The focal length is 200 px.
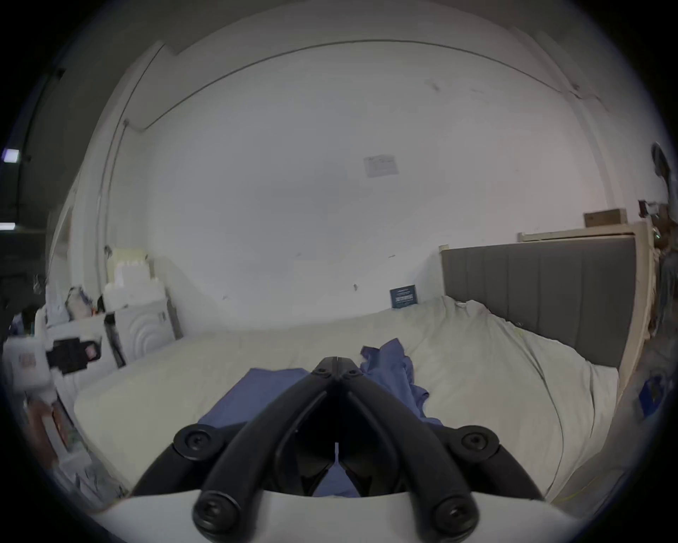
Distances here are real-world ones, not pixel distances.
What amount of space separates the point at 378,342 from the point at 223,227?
133.4cm

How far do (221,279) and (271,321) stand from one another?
509mm

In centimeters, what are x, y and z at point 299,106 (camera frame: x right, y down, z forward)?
(-32.1, -133.5, 124.6)

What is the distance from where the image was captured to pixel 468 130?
1.18 meters

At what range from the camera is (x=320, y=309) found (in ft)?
4.34

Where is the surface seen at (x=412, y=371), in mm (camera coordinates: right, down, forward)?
(206, 281, 498)

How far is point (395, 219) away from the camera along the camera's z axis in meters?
1.27

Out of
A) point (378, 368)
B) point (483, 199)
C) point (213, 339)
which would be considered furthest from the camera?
point (483, 199)

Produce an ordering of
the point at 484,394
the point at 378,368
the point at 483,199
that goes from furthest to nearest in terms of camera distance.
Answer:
the point at 483,199 → the point at 378,368 → the point at 484,394

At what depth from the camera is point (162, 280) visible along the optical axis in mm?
1397

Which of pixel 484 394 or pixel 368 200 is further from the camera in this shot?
pixel 368 200

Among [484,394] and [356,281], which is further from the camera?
[356,281]

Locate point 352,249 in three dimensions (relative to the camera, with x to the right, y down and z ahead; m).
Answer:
(0.084, -0.143, 1.293)

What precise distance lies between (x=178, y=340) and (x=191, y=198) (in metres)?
1.17

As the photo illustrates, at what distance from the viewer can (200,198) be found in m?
1.34

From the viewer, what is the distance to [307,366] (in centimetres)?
66.2

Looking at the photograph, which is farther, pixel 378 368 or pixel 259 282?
pixel 259 282

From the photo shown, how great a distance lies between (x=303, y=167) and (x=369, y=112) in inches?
27.50

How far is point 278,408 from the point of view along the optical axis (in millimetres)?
60

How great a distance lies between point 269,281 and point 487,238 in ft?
5.39

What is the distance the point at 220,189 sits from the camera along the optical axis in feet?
4.34

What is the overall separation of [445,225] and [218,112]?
2.24 meters

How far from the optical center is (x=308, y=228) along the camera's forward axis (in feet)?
4.27
